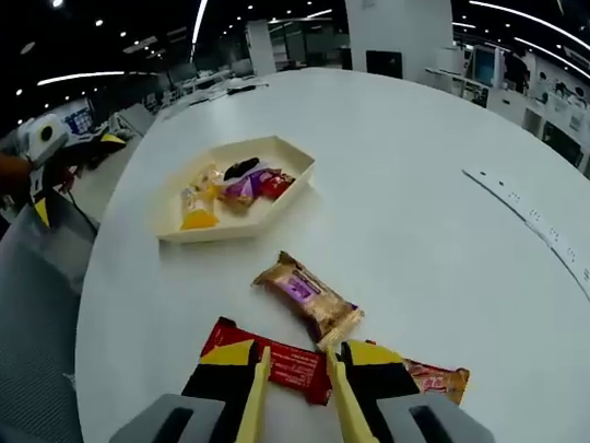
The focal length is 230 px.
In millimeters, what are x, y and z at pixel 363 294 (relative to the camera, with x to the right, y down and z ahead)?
(54, 57, 169)

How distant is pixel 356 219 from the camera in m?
0.231

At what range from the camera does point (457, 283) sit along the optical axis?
157 mm

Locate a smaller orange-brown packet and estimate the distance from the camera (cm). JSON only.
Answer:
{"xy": [435, 379], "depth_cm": 9.9}

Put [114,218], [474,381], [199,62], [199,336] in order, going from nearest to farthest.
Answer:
[474,381], [199,336], [114,218], [199,62]

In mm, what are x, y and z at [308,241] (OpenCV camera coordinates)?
(13, 19, 219)

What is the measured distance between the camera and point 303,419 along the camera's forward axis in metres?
0.107

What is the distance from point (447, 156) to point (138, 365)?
485mm

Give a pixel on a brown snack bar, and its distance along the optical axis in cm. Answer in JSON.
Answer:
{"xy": [307, 295], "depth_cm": 15.7}

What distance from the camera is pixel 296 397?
0.120m

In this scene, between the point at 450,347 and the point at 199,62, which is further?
the point at 199,62

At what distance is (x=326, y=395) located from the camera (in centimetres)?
11.3

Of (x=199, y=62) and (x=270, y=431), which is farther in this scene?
(x=199, y=62)

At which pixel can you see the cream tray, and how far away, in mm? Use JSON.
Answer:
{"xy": [284, 198], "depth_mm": 229}

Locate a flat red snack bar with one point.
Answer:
(273, 362)

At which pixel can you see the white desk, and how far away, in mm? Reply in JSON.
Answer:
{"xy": [426, 226], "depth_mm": 209}

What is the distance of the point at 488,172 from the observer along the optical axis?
0.877 feet

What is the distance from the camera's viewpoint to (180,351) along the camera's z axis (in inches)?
5.96

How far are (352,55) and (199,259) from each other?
3463 millimetres

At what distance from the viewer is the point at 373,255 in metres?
0.196

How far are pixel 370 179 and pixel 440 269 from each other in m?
0.146

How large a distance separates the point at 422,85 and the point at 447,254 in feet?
3.209
